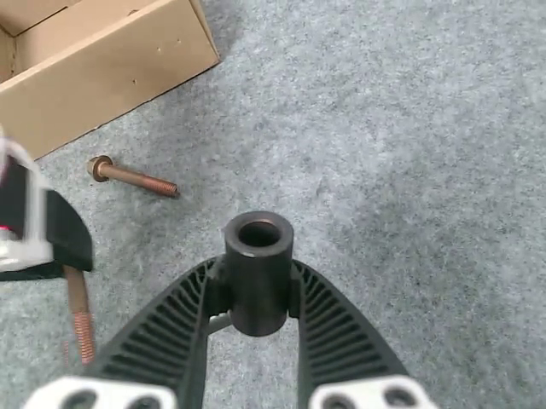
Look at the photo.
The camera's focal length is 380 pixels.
how far away is point column 382, row 315 from the camera in this shot
Options: 15.4 inches | 8.4 inches

8.4 inches

camera to the sleeve located at column 258, row 256 distance pls
Options: 3.8 inches | 1.9 inches

3.8 inches

Depth to point column 415, row 185, please.
Options: 15.6 inches | 25.6 inches | 9.5 inches | 41.9 inches

9.5 inches

Can you tell how far point column 477, row 250 is from the camera?
Options: 14.3 inches | 8.6 inches

8.6 inches

How far apart are the sleeve located at column 258, row 256 and point column 159, row 163 in real space, point to point?
Options: 8.7 inches | 3.8 inches | 2.5 inches | 5.7 inches

8.7 inches

